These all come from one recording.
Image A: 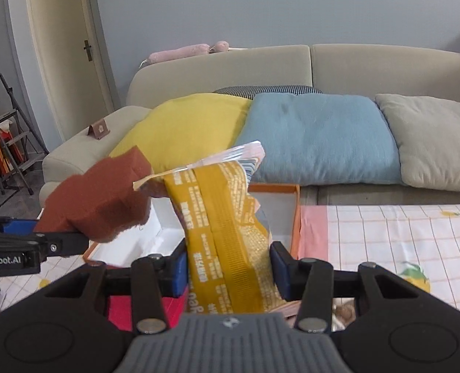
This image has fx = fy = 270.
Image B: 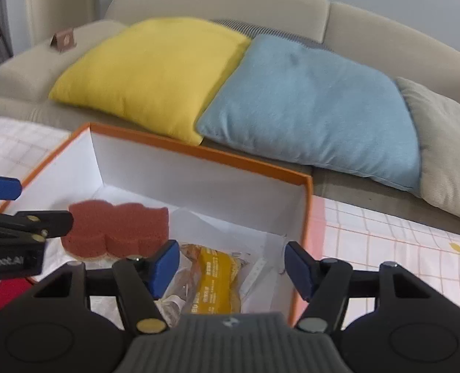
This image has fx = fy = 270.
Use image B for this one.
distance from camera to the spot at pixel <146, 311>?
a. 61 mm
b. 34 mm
a
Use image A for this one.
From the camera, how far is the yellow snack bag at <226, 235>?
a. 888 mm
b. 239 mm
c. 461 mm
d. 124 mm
d
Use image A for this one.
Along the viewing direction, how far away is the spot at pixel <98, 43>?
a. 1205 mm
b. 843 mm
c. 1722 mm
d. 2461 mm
d
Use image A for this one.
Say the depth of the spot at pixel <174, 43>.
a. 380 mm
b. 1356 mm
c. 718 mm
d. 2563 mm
b
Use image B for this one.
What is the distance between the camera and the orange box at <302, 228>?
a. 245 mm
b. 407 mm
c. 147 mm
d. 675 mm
a
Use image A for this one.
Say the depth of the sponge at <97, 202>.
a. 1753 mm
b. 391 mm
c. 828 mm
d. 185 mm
d
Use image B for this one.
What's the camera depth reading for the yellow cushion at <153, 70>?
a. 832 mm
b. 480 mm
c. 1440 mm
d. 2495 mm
b
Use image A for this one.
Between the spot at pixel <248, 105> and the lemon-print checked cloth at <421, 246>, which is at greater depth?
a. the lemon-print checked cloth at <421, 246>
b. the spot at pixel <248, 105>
b
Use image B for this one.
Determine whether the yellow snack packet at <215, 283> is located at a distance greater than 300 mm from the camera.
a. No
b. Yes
a
